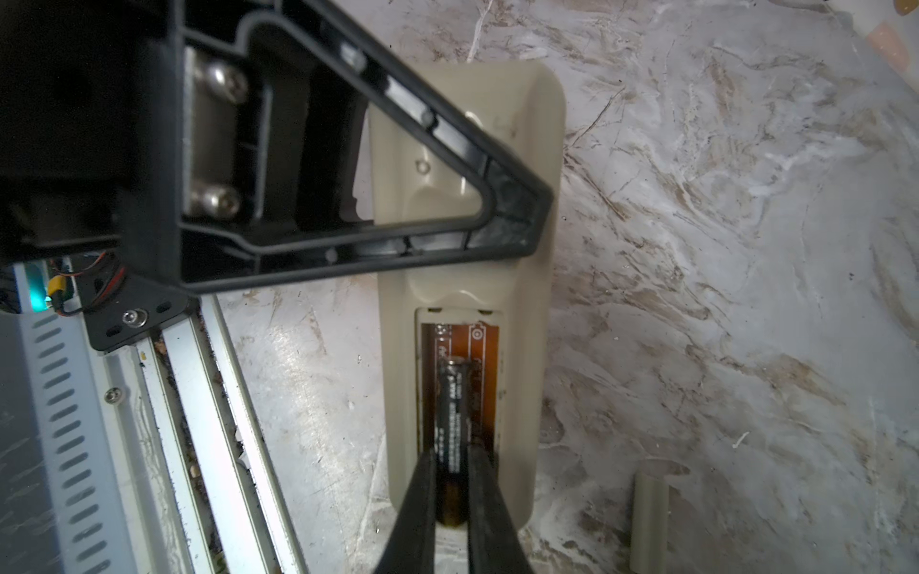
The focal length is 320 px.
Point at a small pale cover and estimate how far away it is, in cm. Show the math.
Location: (651, 517)
Edges: (631, 522), (667, 524)
Apparent size = sqrt((667 - 631)**2 + (524 - 522)**2) = 36 px
Actual size ~ 2.5 cm
Depth = focal length * actual size / apparent size = 320 * 2.5 / 36 = 22.2 cm
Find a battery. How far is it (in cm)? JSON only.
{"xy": [453, 397], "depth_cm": 9.0}
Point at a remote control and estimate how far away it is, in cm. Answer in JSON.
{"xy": [524, 358], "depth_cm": 8.8}
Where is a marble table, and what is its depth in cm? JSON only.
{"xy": [721, 249], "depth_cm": 28.4}
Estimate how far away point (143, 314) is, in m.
0.24
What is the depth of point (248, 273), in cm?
7.1
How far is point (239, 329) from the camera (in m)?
0.25
